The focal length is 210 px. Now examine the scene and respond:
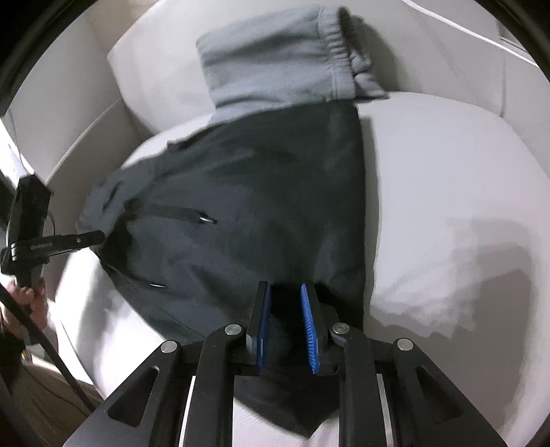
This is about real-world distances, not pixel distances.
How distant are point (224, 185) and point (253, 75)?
0.904 feet

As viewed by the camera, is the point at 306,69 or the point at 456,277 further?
the point at 306,69

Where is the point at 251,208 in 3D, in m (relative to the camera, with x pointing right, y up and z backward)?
(-0.020, 0.019, -0.155)

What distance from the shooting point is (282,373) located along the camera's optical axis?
0.324ft

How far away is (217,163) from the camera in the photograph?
20.3 centimetres

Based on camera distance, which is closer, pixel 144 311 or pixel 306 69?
pixel 144 311

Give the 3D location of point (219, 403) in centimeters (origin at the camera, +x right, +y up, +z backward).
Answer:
(-1.6, -4.6, -4.1)

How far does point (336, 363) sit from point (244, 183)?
0.148m

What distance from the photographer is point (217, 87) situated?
1.113 ft

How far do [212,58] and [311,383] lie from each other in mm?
505

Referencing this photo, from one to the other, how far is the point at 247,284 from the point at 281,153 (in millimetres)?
121

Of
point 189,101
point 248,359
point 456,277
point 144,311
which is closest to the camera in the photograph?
point 248,359

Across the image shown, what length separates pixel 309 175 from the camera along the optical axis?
0.166 m

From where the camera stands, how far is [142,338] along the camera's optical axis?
14.7cm

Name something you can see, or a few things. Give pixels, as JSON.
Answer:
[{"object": "white pillow", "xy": [155, 69]}, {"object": "black cable", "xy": [55, 361]}]

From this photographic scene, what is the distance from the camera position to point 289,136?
197 millimetres

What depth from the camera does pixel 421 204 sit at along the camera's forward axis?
0.461 ft

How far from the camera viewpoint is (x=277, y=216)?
5.76 inches
